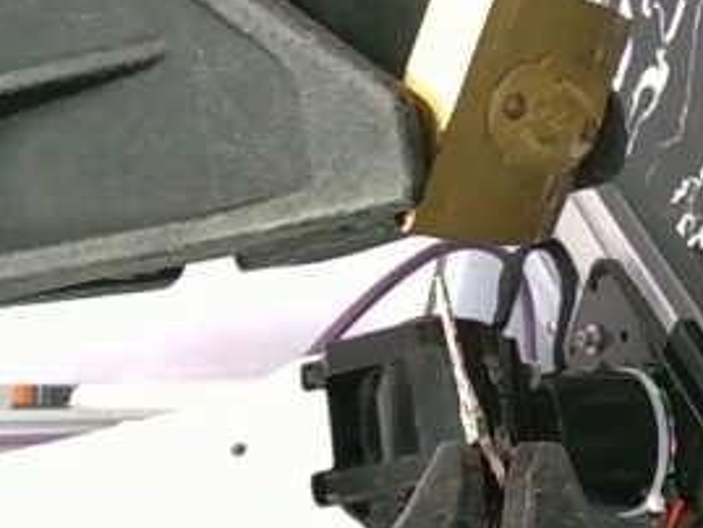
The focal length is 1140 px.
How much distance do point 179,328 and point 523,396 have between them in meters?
0.37

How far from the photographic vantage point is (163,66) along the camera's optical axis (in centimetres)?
13.7

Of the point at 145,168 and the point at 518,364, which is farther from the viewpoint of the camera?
the point at 518,364

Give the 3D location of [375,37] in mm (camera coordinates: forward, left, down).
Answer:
(173, -4, -33)

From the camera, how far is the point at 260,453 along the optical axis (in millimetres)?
438

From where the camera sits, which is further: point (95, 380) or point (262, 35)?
point (95, 380)

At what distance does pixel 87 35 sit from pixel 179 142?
19 mm

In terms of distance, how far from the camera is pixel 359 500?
41.2 cm

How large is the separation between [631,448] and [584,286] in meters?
0.13

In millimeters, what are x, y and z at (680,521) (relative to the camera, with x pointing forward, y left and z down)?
(456, -138, 108)

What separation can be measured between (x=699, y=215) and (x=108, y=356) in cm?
43.9

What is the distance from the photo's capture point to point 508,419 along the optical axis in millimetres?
426

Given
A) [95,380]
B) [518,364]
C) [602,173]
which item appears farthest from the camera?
[95,380]

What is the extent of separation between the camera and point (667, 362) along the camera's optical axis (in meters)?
0.48

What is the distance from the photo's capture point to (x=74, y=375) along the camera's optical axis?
78.1 cm

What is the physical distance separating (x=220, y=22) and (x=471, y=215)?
1.37 inches

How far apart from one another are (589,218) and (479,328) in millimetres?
152

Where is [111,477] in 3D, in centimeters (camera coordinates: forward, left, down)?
(45.4, 9.0, 8.2)

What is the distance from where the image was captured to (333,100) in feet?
0.41

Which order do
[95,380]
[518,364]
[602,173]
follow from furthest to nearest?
[95,380] → [518,364] → [602,173]

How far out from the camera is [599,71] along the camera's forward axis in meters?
0.13

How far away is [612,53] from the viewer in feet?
0.44
